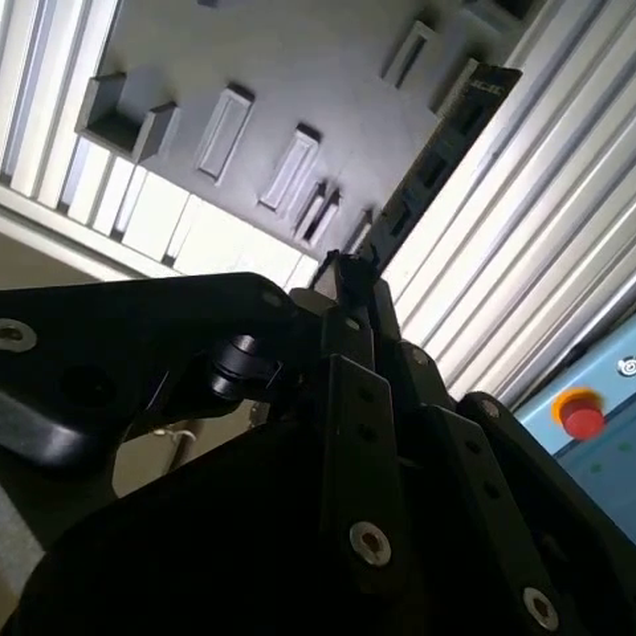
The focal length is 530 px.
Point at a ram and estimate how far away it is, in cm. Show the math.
Location: (439, 151)
Opposite edges: (367, 257), (501, 68)
Size in the image = sqrt((501 - 367)^2 + (257 - 68)^2) = 232 px
True size ≈ 6.3 cm
Distance = focal length * true size / size in the image = 530 * 6.3 / 232 = 14.4 cm
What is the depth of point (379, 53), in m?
0.305
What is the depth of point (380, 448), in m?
0.081
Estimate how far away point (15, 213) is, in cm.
37.2
